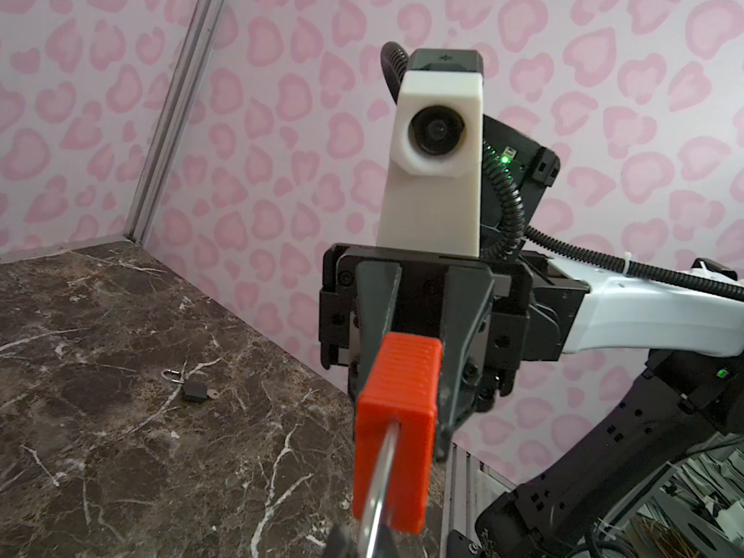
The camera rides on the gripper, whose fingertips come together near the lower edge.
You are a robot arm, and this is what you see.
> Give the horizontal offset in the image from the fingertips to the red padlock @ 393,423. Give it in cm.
1.1cm to the right.
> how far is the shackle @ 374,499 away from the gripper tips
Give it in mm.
Approximately 12mm.
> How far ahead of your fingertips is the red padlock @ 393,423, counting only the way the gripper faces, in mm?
Approximately 26mm.
